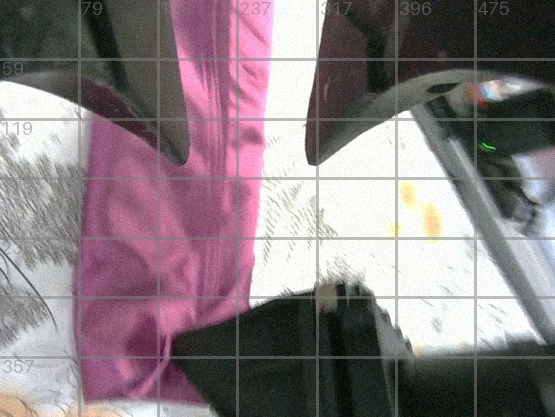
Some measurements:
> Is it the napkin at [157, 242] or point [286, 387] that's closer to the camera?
Point [286, 387]
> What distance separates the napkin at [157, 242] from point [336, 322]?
10.0 cm
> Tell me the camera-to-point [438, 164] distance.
36.4 cm
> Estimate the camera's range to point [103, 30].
5.9 cm
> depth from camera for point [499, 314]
40.1 cm
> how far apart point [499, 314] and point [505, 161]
16.1 cm
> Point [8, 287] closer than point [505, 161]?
Yes
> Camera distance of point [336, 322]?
12.0 cm
